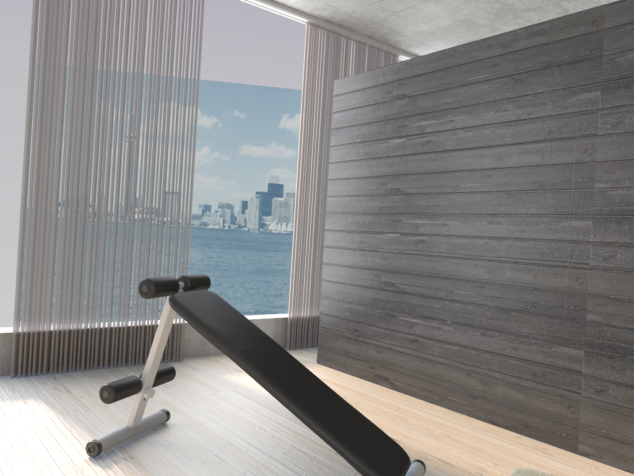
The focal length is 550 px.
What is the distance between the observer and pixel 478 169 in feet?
10.2

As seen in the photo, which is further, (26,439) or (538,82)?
(538,82)

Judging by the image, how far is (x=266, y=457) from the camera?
2.36 metres

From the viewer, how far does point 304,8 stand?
173 inches

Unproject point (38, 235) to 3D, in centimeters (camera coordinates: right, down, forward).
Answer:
(-169, -2, 333)

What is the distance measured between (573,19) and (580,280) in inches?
50.8

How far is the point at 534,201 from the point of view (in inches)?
112

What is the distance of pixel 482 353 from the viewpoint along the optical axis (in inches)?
120

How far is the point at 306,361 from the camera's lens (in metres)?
4.21

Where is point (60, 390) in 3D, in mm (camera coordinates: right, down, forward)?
(-1451, 862, 3113)

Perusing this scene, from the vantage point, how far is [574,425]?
263 cm

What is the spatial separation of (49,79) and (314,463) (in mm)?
2749

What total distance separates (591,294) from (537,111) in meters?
0.97

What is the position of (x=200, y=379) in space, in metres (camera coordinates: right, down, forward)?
(-0.75, 0.90, 3.51)

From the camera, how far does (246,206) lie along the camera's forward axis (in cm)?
3302

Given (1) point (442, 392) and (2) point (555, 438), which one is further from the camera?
(1) point (442, 392)

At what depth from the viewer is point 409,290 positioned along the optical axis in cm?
347

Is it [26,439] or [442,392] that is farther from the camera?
[442,392]

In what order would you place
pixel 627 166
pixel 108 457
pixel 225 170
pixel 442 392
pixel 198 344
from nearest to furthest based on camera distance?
pixel 108 457, pixel 627 166, pixel 442 392, pixel 198 344, pixel 225 170

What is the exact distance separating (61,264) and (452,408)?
253 cm

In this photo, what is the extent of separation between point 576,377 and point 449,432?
2.22 feet

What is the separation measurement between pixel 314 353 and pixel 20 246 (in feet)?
7.59

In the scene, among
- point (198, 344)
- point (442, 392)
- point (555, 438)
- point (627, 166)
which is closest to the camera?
point (627, 166)
